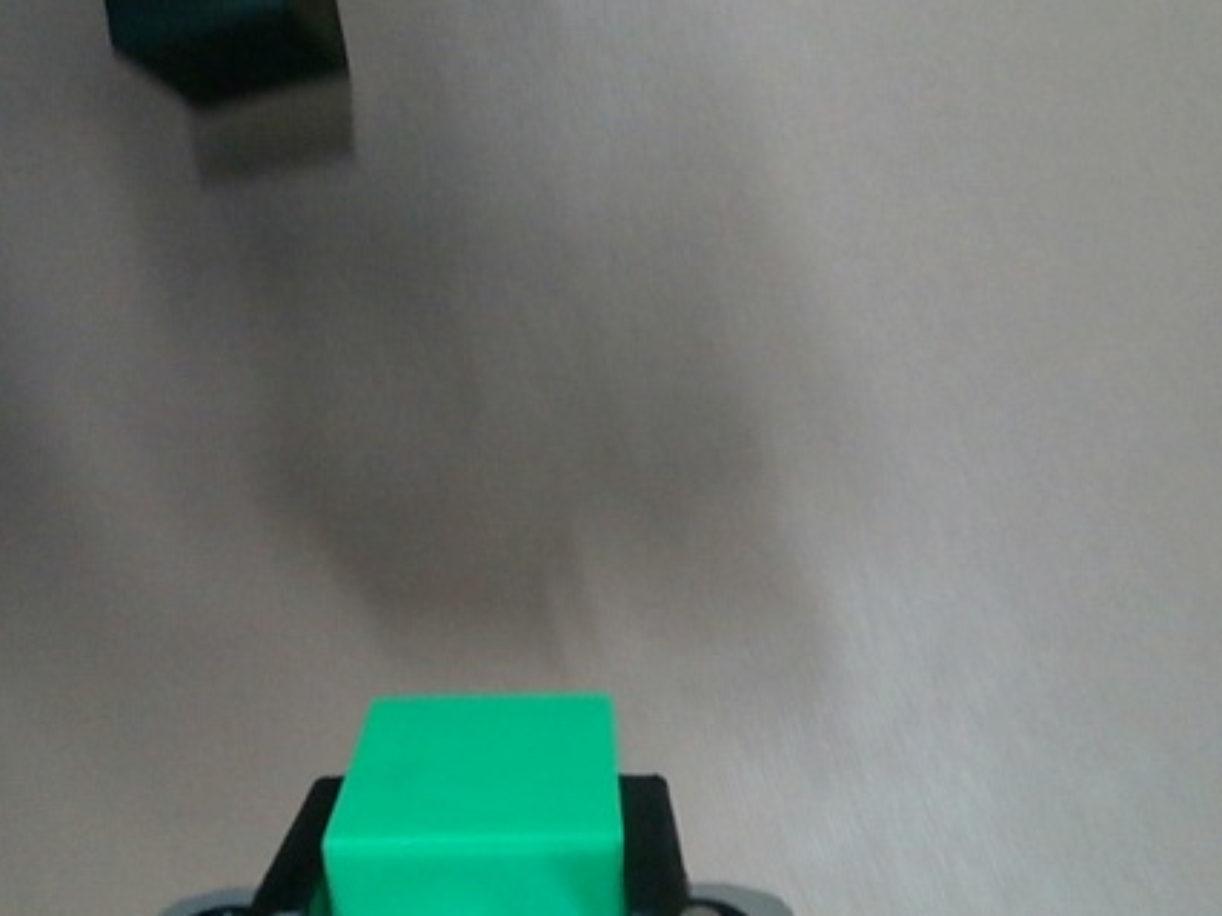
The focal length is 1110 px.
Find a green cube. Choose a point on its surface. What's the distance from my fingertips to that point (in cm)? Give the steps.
Where the fingertips would meet: pixel (489, 834), depth ≈ 16.4 cm
Green cube: pixel (476, 840), depth ≈ 12.4 cm
Forward = object depth - fingertip depth = 12.4 - 16.4 = -4.0 cm
Right of the fingertips ≈ 0.1 cm
Down from the fingertips ≈ -1.4 cm
Total distance = √(forward² + right² + down²) = √((-4.0)² + 0.1² + (-1.4)²) = 4.2 cm
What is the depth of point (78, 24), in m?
0.241
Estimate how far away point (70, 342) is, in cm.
24.0
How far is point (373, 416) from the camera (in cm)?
23.1
